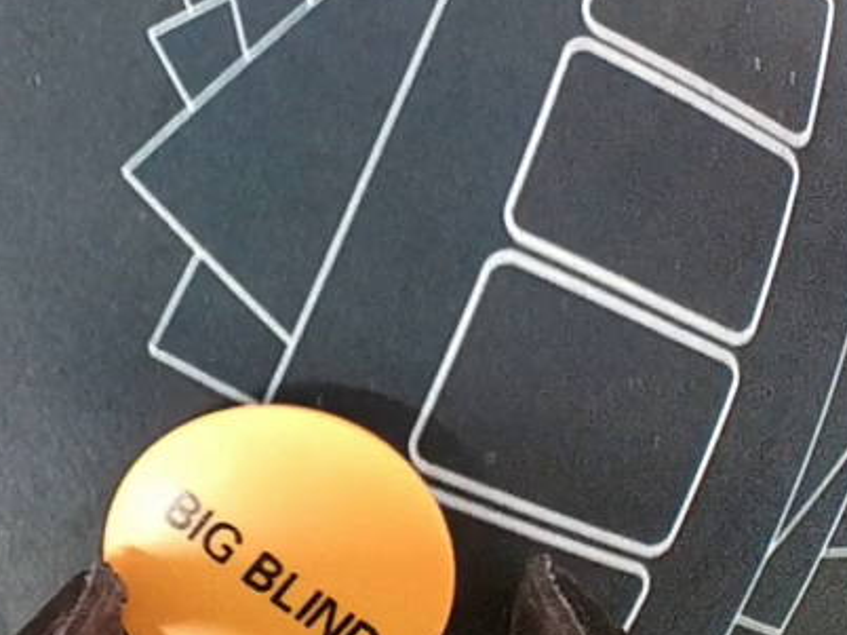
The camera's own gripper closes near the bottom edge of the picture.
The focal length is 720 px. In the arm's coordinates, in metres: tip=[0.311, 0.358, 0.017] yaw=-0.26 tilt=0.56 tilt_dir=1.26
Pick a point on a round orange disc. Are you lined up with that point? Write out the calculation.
Round orange disc: pixel (279, 547)
Spot straight below the gripper: (320, 608)
Offset right in the picture ≈ -0.006 m
Offset up in the picture ≈ 0.013 m
Picture right, in the arm's axes = (cos(yaw), sin(yaw)) = (cos(-0.26), sin(-0.26)) = (0.966, -0.257)
Picture up, in the arm's axes = (-sin(yaw), cos(yaw)) = (0.257, 0.966)
Move = offset right × picture right + offset up × picture up = -0.006 × (0.966, -0.257) + 0.013 × (0.257, 0.966) = (-0.002, 0.014) m
Target = tip + move = (0.311, 0.358) + (-0.002, 0.014) = (0.309, 0.372) m
Distance to move = √((-0.002)² + 0.014²) = 0.014 m
Lined up (within 0.02 m)? 0.014 < 0.02, so yes
